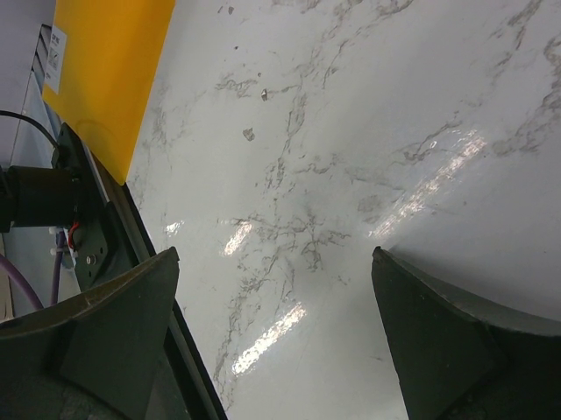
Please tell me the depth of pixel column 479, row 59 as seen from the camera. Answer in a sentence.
Measured from the camera, pixel column 479, row 59 is 127 mm away.

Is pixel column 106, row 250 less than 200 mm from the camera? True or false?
false

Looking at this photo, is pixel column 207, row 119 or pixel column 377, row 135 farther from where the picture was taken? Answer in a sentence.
Between pixel column 377, row 135 and pixel column 207, row 119, the one that lies farther from the camera is pixel column 207, row 119.

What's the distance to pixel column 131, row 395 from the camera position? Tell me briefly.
The scene depth at pixel column 131, row 395 is 102 mm.

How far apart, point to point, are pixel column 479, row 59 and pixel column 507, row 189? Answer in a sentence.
From pixel column 479, row 59 to pixel column 507, row 189 it is 50 mm.

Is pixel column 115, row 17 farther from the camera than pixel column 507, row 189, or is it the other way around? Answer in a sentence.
Looking at pixel column 115, row 17 and pixel column 507, row 189, the one further back is pixel column 115, row 17.

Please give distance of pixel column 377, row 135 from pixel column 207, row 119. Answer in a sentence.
Measured point to point, pixel column 377, row 135 and pixel column 207, row 119 are 130 mm apart.

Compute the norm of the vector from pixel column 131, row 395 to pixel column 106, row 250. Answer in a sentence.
The straight-line distance between pixel column 131, row 395 and pixel column 106, row 250 is 250 mm.

